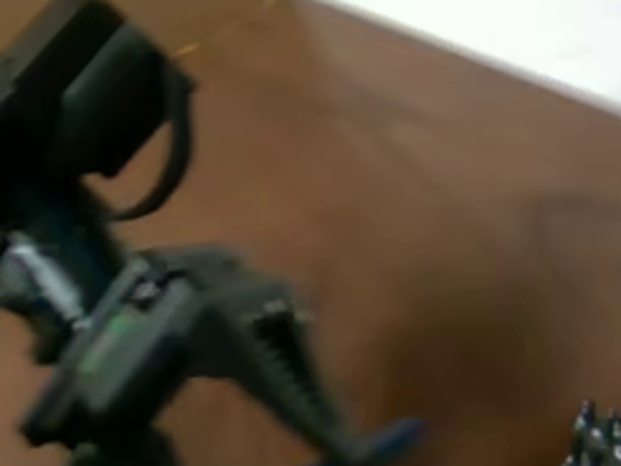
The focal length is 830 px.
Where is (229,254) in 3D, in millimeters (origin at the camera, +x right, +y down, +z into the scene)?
(-34, 9, 335)

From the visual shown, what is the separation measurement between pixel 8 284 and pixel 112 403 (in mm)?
67

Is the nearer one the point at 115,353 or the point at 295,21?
the point at 115,353

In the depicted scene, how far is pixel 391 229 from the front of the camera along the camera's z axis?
603 millimetres

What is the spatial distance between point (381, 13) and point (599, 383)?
0.483m

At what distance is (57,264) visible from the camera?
0.311 m

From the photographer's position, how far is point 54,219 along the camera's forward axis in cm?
32.1

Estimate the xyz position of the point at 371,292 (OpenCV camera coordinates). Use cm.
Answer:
(3.7, 3.9, 56.1)

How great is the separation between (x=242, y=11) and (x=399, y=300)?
538mm

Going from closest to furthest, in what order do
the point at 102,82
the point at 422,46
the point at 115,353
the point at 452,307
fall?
the point at 115,353 < the point at 102,82 < the point at 452,307 < the point at 422,46

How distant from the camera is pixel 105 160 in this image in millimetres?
329

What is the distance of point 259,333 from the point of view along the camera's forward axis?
0.308m

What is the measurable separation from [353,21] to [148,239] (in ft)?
1.080

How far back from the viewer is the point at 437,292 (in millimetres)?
542

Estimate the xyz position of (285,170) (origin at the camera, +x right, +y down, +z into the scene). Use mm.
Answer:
(-24, -52, 705)

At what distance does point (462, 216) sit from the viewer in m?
0.587

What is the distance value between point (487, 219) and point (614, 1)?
152 millimetres

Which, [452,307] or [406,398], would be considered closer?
[406,398]

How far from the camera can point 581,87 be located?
2.077 ft

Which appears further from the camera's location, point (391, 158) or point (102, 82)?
point (391, 158)

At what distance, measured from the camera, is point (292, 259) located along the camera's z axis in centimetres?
61.3

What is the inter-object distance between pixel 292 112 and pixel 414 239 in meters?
0.233

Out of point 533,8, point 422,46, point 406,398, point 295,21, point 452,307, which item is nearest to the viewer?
point 406,398
